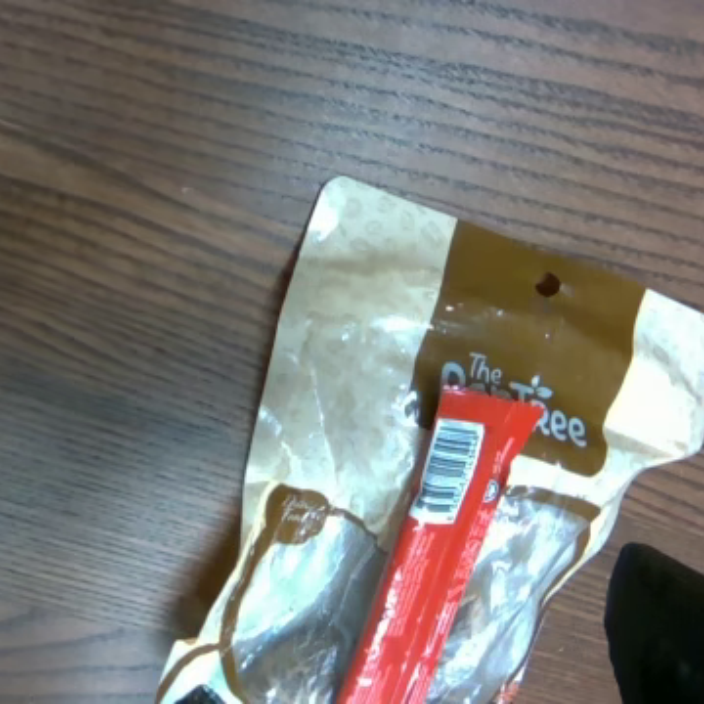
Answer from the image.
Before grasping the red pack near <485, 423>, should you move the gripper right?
yes

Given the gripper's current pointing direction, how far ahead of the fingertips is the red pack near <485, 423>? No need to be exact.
approximately 87 mm

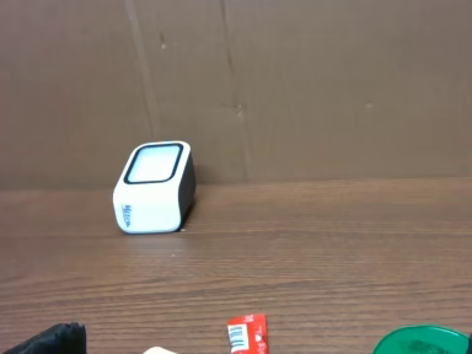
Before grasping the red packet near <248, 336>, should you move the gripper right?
no

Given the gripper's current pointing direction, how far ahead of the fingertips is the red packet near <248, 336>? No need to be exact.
approximately 187 mm

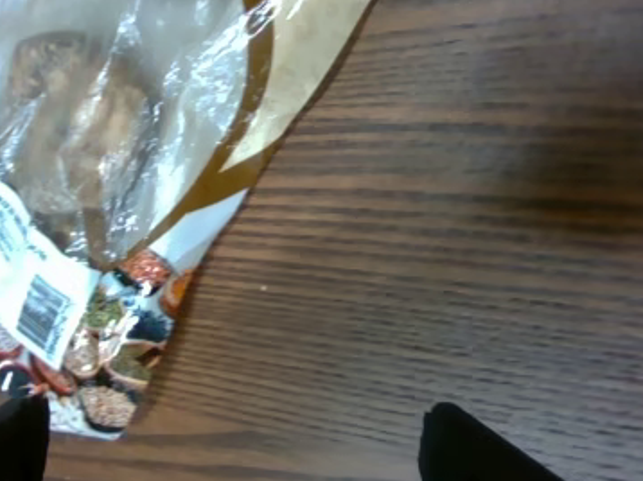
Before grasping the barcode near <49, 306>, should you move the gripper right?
no

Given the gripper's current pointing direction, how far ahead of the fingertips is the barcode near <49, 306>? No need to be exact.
approximately 68 mm

